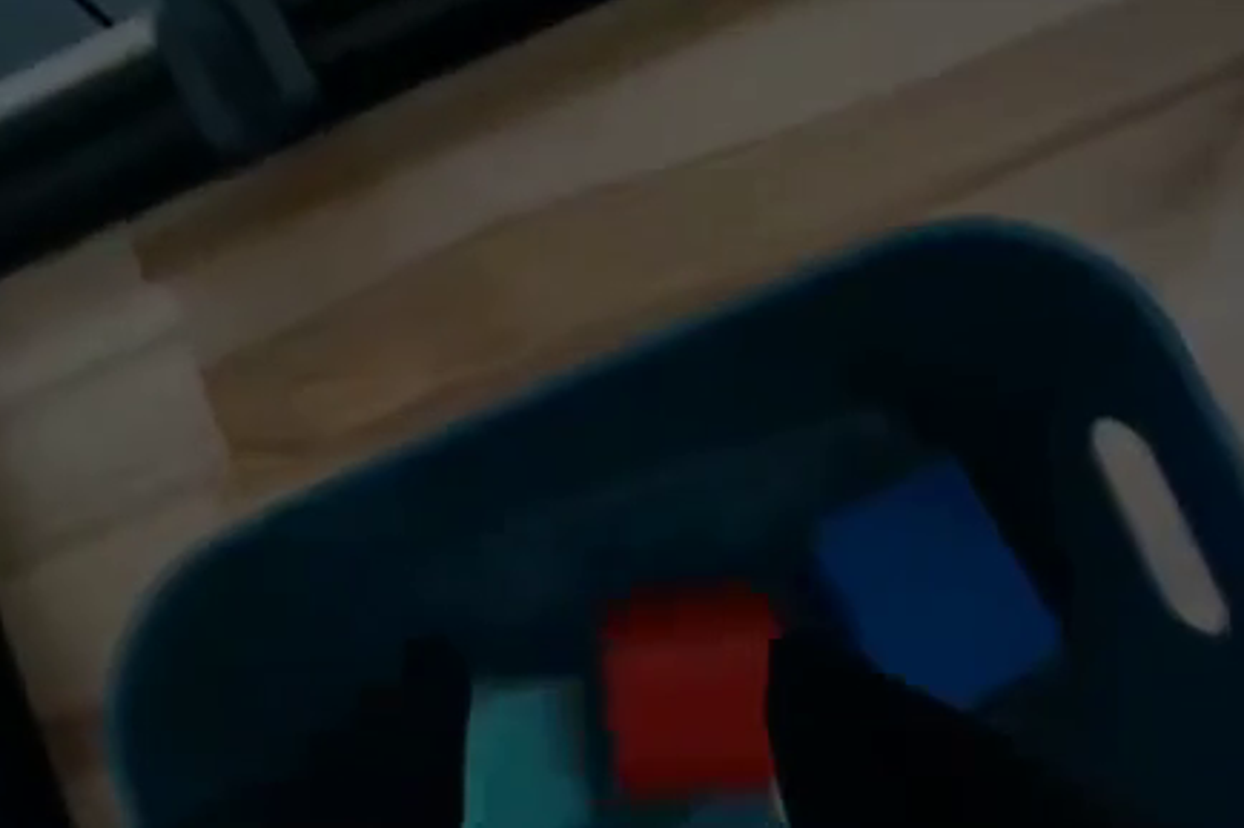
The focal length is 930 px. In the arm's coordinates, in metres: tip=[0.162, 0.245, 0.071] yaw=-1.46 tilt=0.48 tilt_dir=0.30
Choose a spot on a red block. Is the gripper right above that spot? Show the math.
Red block: pixel (689, 640)
Spot straight below the gripper: (634, 672)
Error right in the picture ≈ 0.010 m
Error up in the picture ≈ 0.006 m
Picture right, in the arm's axes = (cos(yaw), sin(yaw)) = (cos(-1.46), sin(-1.46)) = (0.111, -0.994)
Picture up, in the arm's axes = (-sin(yaw), cos(yaw)) = (0.994, 0.111)
Move = error right × picture right + error up × picture up = 0.010 × (0.111, -0.994) + 0.006 × (0.994, 0.111) = (0.007, -0.009) m
Goal = tip + move = (0.162, 0.245) + (0.007, -0.009) = (0.169, 0.236) m
Length of the move = √(0.007² + (-0.009)²) = 0.011 m
Lined up (within 0.02 m)? 0.011 < 0.02, so yes
